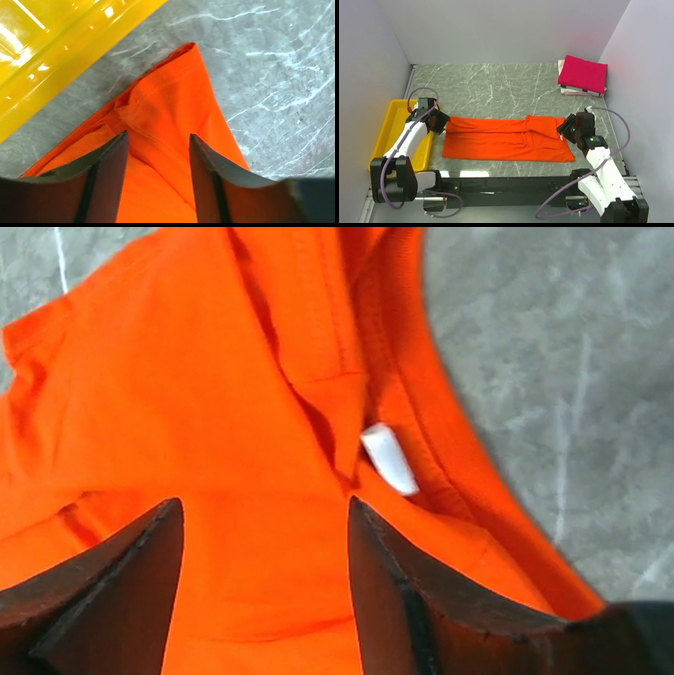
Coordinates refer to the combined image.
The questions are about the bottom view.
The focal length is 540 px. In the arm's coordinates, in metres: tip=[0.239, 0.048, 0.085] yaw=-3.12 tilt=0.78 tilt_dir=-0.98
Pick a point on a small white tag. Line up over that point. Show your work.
Small white tag: at (389, 458)
Spot straight below the gripper: (345, 460)
Error right in the image ≈ 0.017 m
Error up in the image ≈ 0.003 m
Image right, in the arm's axes = (cos(yaw), sin(yaw)) = (cos(-3.12), sin(-3.12)) = (-1.000, -0.022)
Image up, in the arm's axes = (-sin(yaw), cos(yaw)) = (0.022, -1.000)
Move = error right · image right + error up · image up = 0.017 · (-1.000, -0.022) + 0.003 · (0.022, -1.000) = (-0.017, -0.003) m
Target = tip + move = (0.239, 0.048) + (-0.017, -0.003) = (0.222, 0.045) m
Length of the move = √((-0.017)² + (-0.003)²) = 0.017 m
Lined up to begin with (within 0.02 m)? 0.017 < 0.02, so yes
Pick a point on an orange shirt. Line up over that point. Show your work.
Orange shirt: at (176, 436)
Spot straight below the gripper: (345, 460)
Error right in the image ≈ -0.076 m
Error up in the image ≈ 0.002 m
Image right, in the arm's axes = (cos(yaw), sin(yaw)) = (cos(-3.12), sin(-3.12)) = (-1.000, -0.022)
Image up, in the arm's axes = (-sin(yaw), cos(yaw)) = (0.022, -1.000)
Move = error right · image right + error up · image up = -0.076 · (-1.000, -0.022) + 0.002 · (0.022, -1.000) = (0.076, 0.000) m
Target = tip + move = (0.239, 0.048) + (0.076, 0.000) = (0.315, 0.048) m
Length of the move = √(0.076² + 0.000²) = 0.076 m
Lined up to begin with (within 0.02 m)? 0.076 ≥ 0.02, so no
